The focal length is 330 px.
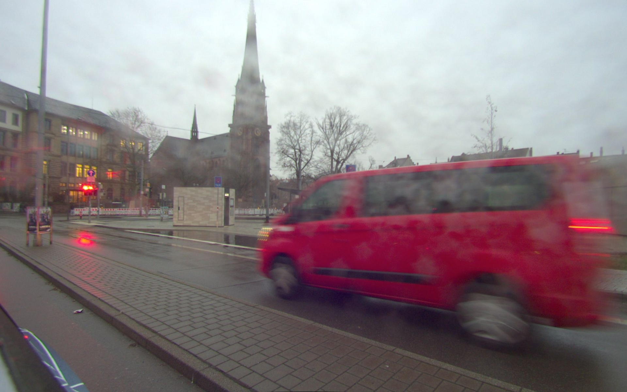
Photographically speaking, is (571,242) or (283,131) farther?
(283,131)

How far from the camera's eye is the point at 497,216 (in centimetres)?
338

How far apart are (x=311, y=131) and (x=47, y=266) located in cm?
6174

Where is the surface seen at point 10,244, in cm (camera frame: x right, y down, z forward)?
(-1029, 167, 1126)

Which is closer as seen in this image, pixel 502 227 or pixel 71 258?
pixel 502 227

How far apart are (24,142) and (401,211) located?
273 feet

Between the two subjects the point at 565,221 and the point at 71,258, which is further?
the point at 71,258

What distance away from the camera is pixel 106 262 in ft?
25.1

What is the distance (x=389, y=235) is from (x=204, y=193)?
21130 millimetres

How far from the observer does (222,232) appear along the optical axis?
64.3 ft

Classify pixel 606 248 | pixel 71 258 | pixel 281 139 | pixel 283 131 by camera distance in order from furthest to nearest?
pixel 281 139 → pixel 283 131 → pixel 71 258 → pixel 606 248

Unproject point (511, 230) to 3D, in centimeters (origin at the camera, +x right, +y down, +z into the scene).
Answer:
(203, 35, 326)

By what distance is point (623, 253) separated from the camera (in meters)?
2.79

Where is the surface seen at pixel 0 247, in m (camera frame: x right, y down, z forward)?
(-10.52, 1.73, 11.12)

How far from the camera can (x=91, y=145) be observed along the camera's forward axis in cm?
7616

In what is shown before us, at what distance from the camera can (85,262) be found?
24.8 feet

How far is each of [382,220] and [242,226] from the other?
2214cm

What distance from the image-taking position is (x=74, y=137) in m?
72.6

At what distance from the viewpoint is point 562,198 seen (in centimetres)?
307

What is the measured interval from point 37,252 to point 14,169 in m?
76.1

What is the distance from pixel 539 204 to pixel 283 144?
66320 mm

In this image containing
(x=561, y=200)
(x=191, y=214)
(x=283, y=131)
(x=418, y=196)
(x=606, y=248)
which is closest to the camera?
(x=606, y=248)

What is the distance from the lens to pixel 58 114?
7071cm
